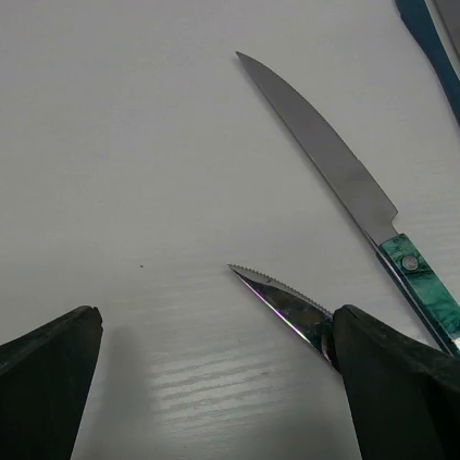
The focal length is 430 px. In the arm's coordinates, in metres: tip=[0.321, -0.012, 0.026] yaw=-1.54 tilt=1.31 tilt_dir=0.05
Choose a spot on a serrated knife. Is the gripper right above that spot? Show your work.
Serrated knife: pixel (275, 299)
Going straight down, the gripper lands at: (221, 326)
Error right in the image ≈ 0.021 m
Error up in the image ≈ 0.010 m
Image right, in the arm's axes = (cos(yaw), sin(yaw)) = (cos(-1.54), sin(-1.54)) = (0.031, -1.000)
Image up, in the arm's axes = (-sin(yaw), cos(yaw)) = (1.000, 0.031)
Move = error right × image right + error up × image up = 0.021 × (0.031, -1.000) + 0.010 × (1.000, 0.031) = (0.011, -0.021) m
Goal = tip + move = (0.321, -0.012) + (0.011, -0.021) = (0.332, -0.033) m
Length of the move = √(0.011² + (-0.021)²) = 0.024 m
Lined up (within 0.02 m)? 0.024 ≥ 0.02, so no
